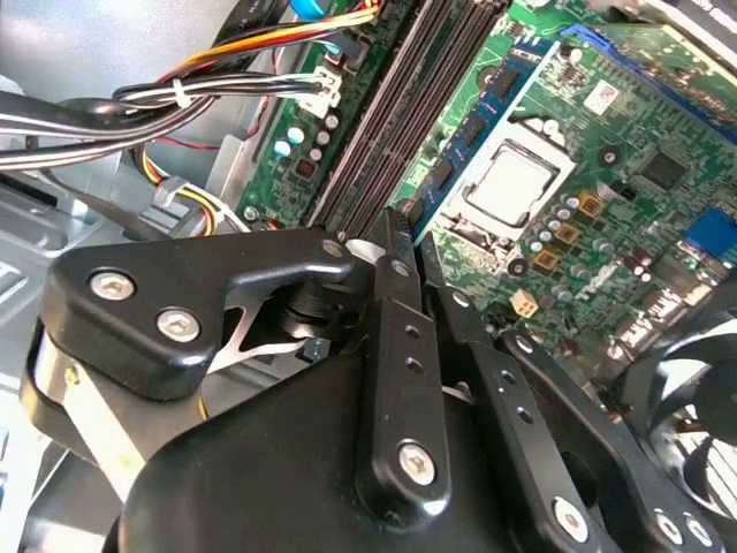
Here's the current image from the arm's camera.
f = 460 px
am i right that the surface at <447, 175> is further from camera than the surface at <95, 88>
(A) No
(B) Yes

(A) No

Could you estimate how far the surface at <537, 331> is from the camera?
(A) 28.6cm
(B) 16.5cm
(C) 49.5cm
(D) 9.5cm

(A) 28.6cm

From this vantage point, how far off is the surface at <723, 322>?
(A) 68.4cm
(B) 20.4cm
(C) 37.4cm

(B) 20.4cm

How much more remote from the camera is the surface at <103, 533> than the surface at <24, 167>?
(A) 4.4cm
(B) 3.0cm

(B) 3.0cm

What's the depth to the surface at <641, 43>?
(A) 3.5cm
(B) 9.8cm
(C) 16.4cm
(D) 5.9cm

(C) 16.4cm

Let me check the distance from the surface at <447, 175> to the surface at <537, 331>.
(A) 16.3cm
(B) 8.0cm

(A) 16.3cm

how far the surface at <641, 43> from the surface at <723, 322>
(A) 26.0cm
(B) 52.5cm
(C) 6.4cm
(D) 12.9cm

(D) 12.9cm

Report the point-to-point distance between the surface at <24, 167> and the surface at <103, 533>.
(A) 7.7cm
(B) 14.6cm
(C) 4.1cm
(D) 27.6cm

(B) 14.6cm

